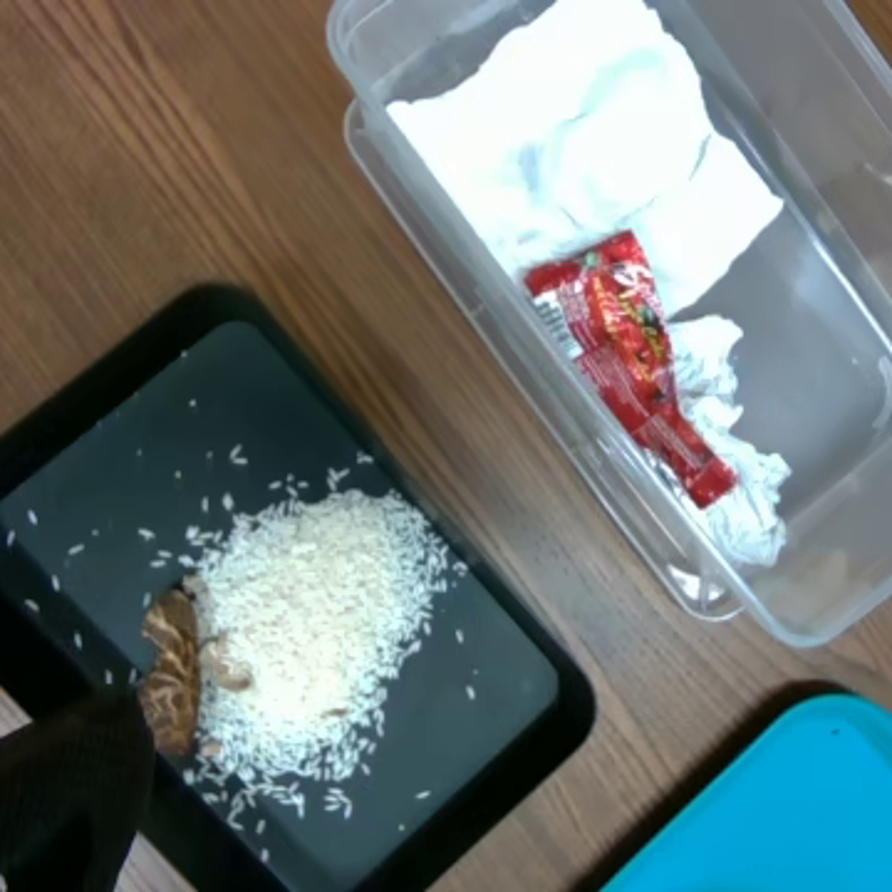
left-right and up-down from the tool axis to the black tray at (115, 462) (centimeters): 19.8 to the left, then 9.8 down
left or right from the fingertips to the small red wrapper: right
